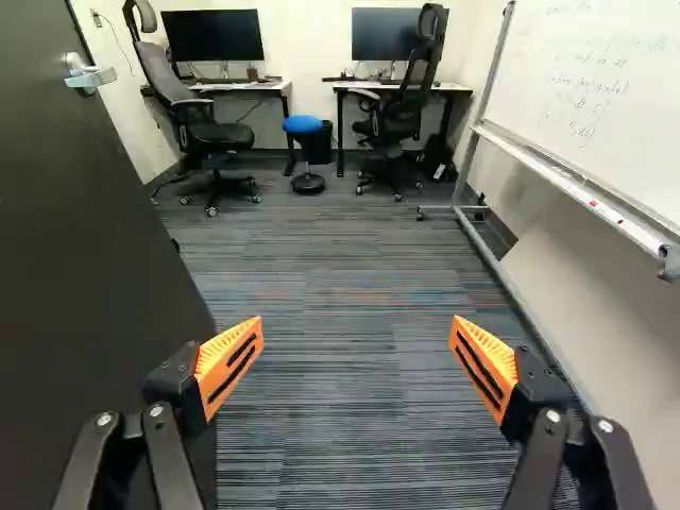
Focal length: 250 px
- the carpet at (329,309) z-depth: 1.301 meters
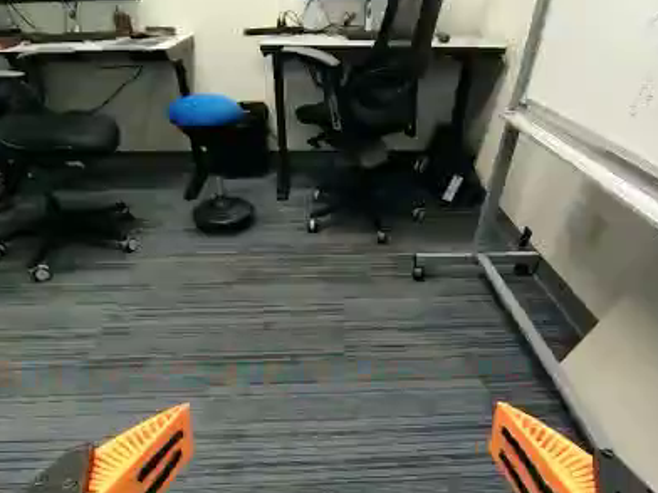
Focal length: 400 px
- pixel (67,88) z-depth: 2.666 meters
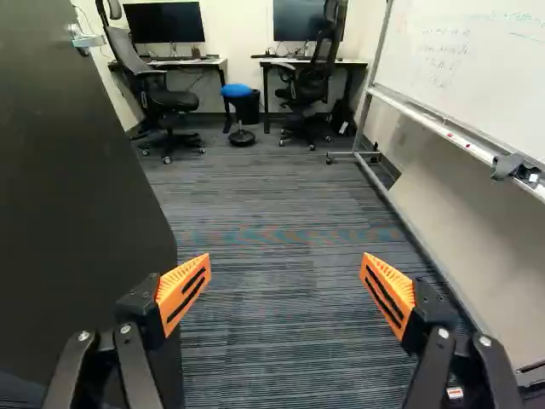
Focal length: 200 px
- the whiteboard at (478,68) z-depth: 0.769 meters
